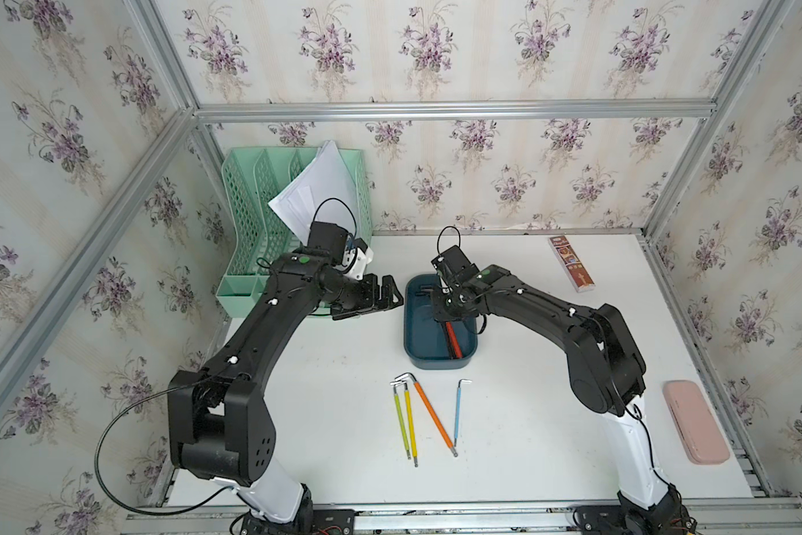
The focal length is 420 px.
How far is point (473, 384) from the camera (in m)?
0.929
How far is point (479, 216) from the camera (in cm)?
124.5
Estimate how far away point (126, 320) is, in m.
0.784
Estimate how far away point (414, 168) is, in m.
1.122
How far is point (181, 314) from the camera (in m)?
0.953
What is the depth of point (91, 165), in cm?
70.5
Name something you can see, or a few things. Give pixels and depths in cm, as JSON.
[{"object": "orange handled hex key", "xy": [419, 389], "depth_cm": 92.2}, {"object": "blue handled hex key", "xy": [458, 390], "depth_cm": 92.5}, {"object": "green handled hex key", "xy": [393, 385], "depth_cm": 92.8}, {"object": "yellow handled hex key", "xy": [409, 413], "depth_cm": 88.8}]
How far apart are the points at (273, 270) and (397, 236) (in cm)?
68.7
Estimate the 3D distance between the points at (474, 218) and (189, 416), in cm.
94.4
